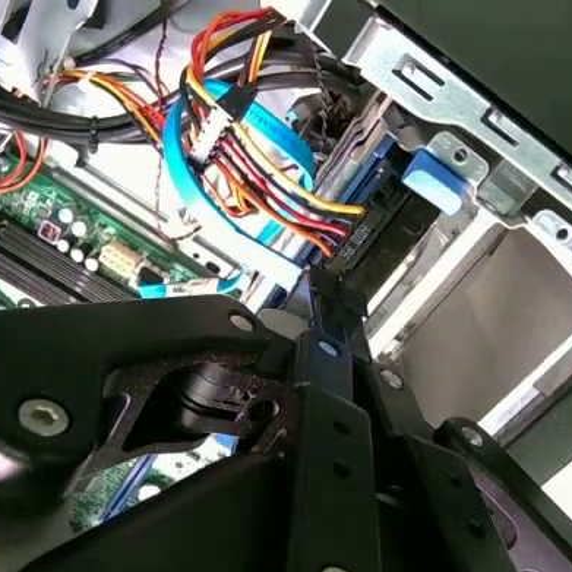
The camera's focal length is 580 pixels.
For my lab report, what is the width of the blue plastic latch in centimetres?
1.0
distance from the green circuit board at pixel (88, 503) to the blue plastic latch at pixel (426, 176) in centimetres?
36.5
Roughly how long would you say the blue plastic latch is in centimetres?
1.7
